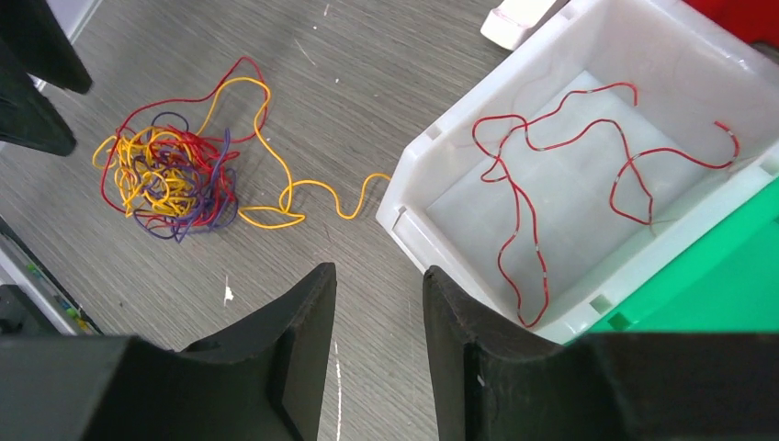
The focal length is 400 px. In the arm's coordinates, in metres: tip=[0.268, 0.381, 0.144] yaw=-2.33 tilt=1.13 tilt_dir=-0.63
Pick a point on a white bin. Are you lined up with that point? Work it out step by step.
White bin: pixel (648, 43)
Going straight down, the gripper lands at: (430, 294)
Error right in the picture ≈ 0.129 m
Error up in the picture ≈ 0.121 m
Picture right, in the arm's axes = (cos(yaw), sin(yaw)) = (cos(-2.33), sin(-2.33)) = (-0.688, -0.725)
Picture up, in the arm's axes = (-sin(yaw), cos(yaw)) = (0.725, -0.688)
Move = error right × picture right + error up × picture up = 0.129 × (-0.688, -0.725) + 0.121 × (0.725, -0.688) = (-0.001, -0.177) m
Goal = tip + move = (0.268, 0.381) + (-0.001, -0.177) = (0.267, 0.204) m
Length of the move = √((-0.001)² + (-0.177)²) = 0.177 m
Lined up (within 0.02 m)? 0.177 ≥ 0.02, so no
